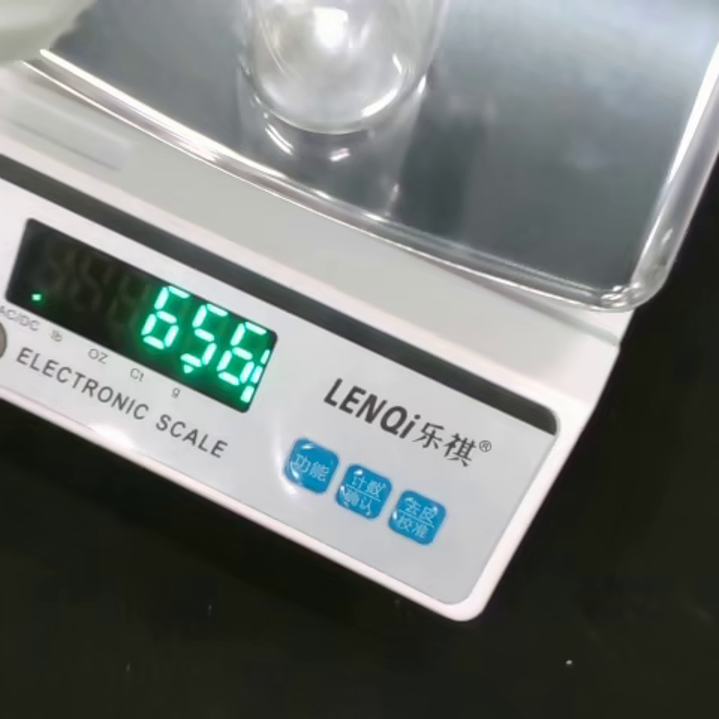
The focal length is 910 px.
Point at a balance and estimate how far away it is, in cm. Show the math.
Position in the image: (343, 330)
Edge pixels: (60, 42), (628, 320)
Span in pixels = sqrt((628 - 60)**2 + (320 - 42)**2) = 632 px
Actual span ~ 16.3 cm
Distance from the camera = focal length * actual span / span in pixels = 910 * 16.3 / 632 = 23.5 cm
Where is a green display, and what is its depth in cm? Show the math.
Position in the image: (144, 318)
Edge pixels: (18, 259), (263, 374)
Span in pixels = sqrt((263 - 18)**2 + (374 - 259)**2) = 271 px
Actual span ~ 7.6 cm
Distance from the camera = focal length * actual span / span in pixels = 910 * 7.6 / 271 = 25.5 cm
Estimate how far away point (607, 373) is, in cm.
23.7
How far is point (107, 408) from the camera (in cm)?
26.4
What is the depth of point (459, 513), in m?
0.250
